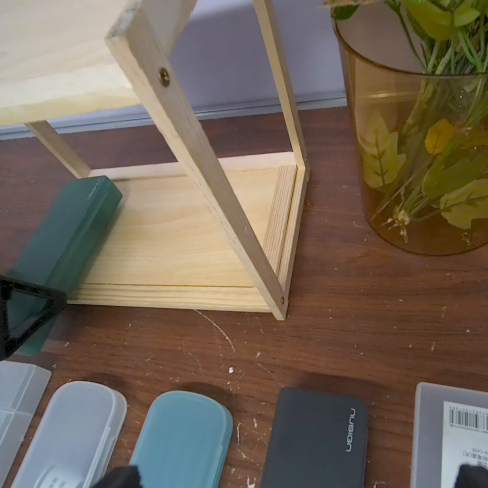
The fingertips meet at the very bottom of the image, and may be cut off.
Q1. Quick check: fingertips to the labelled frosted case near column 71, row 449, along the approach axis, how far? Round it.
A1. approximately 6in

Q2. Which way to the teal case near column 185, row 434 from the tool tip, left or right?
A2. left

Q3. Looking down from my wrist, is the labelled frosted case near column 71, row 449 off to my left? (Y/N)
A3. Y

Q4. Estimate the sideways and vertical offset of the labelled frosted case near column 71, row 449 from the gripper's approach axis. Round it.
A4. left by 7in, then down by 7in

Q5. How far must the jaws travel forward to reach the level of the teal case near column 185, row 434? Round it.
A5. approximately 6in

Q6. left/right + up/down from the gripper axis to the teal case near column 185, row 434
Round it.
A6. left by 3in, then down by 5in

